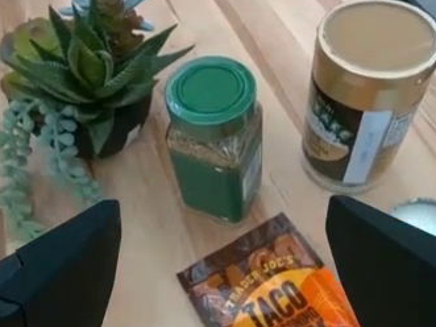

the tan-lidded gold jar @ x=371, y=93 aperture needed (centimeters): 5.7
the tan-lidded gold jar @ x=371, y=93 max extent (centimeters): 11.7
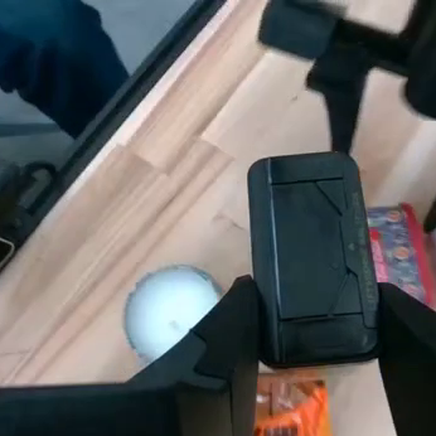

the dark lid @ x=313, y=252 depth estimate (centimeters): 10.4
